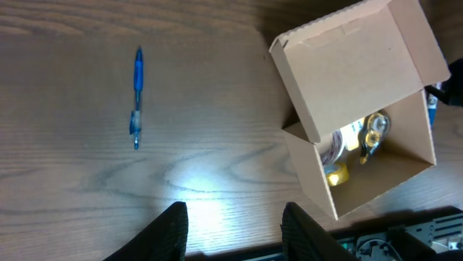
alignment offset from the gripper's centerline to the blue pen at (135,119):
Left 0.143 m / down 0.065 m.
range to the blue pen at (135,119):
0.344 m.
